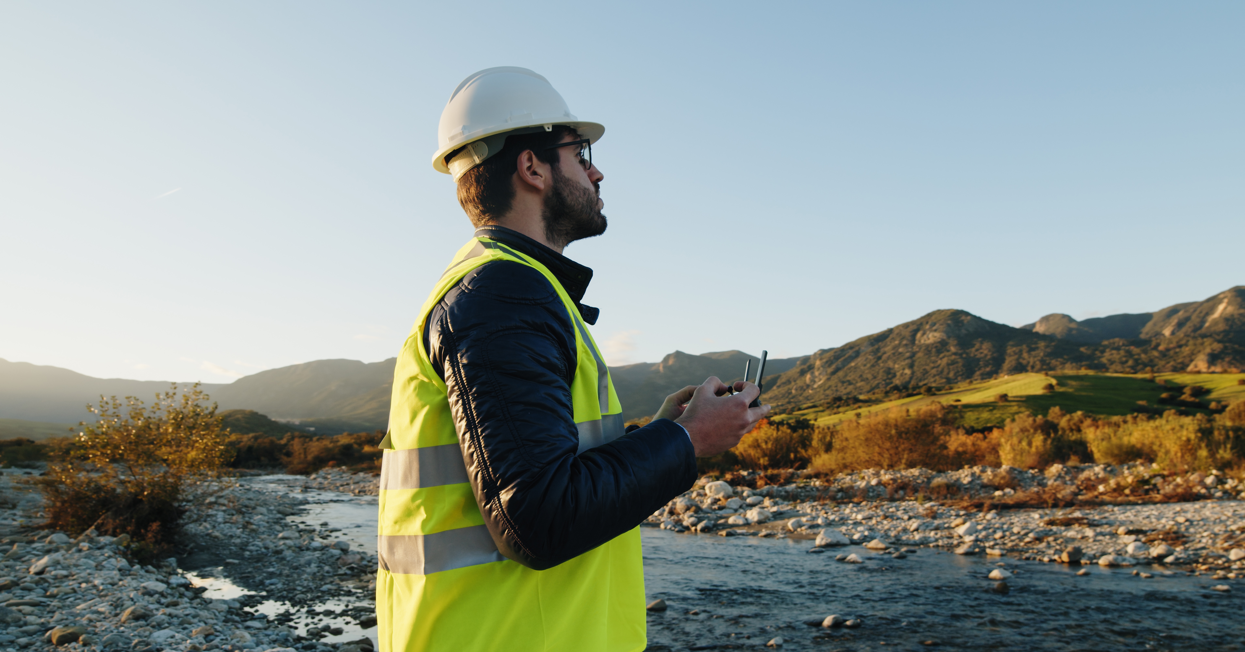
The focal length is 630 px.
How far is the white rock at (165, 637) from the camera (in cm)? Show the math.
Edge pixels: (148, 640), (186, 637)
Real span ≈ 35.2 cm
Span in pixels = √((186 − 148)² + (640 − 637)²) = 38 px
Depth = focal length × real span / span in pixels = 630 × 35.2 / 38 = 583.6 cm
